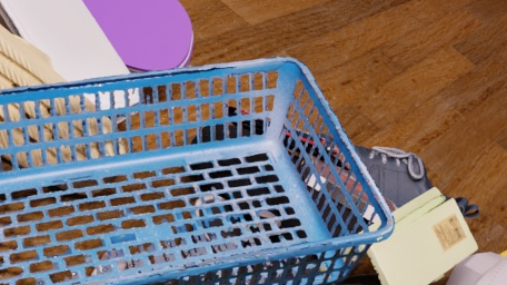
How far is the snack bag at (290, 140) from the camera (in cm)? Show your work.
Edges: (229, 124), (349, 163)
Actual span ≈ 15.1 cm
Span in the image = sqrt((349 - 229)^2 + (163 - 124)^2) = 126 px
Focal length ≈ 1020 px
Depth = focal length * actual span / span in the image = 1020 * 15.1 / 126 = 122.2 cm
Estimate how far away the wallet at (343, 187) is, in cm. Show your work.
Edges: (289, 149), (396, 206)
Actual span ≈ 14.2 cm
Span in the image = sqrt((396 - 289)^2 + (206 - 149)^2) = 121 px
Depth = focal length * actual span / span in the image = 1020 * 14.2 / 121 = 119.7 cm
